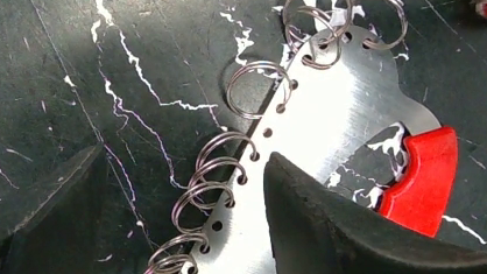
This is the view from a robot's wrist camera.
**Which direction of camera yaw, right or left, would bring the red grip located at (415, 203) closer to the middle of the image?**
Right.

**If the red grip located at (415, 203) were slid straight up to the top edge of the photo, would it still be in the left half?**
No.

